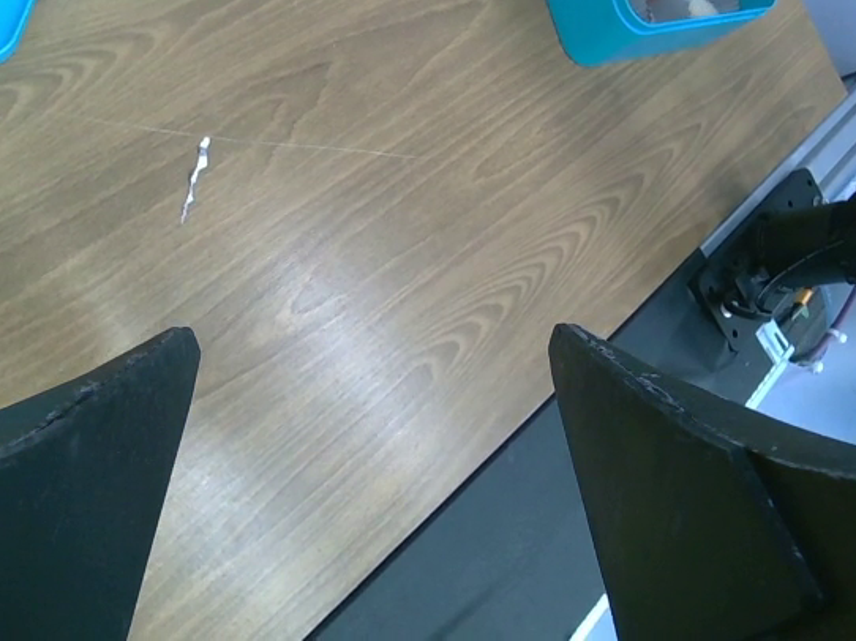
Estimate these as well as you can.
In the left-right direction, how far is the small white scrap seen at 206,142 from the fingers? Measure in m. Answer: Left by 0.088 meters.
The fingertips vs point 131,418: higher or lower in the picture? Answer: Higher.
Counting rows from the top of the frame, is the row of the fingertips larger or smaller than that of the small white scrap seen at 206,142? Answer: Larger.
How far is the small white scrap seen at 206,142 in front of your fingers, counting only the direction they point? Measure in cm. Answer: 17.7 centimeters.
